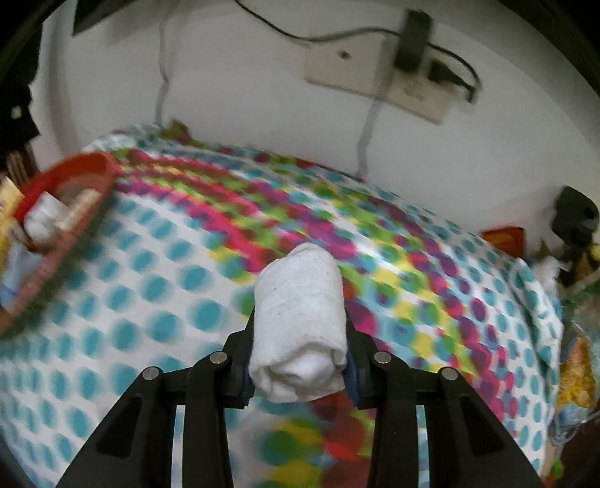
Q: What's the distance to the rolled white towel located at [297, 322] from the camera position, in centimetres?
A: 8.1 cm
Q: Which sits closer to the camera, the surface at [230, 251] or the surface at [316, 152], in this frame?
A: The surface at [230, 251]
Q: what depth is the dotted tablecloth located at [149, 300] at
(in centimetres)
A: 12.8 cm
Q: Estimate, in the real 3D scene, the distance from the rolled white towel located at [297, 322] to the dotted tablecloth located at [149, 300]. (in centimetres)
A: 11.1 cm
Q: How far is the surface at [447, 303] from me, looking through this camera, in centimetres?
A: 16.2 cm
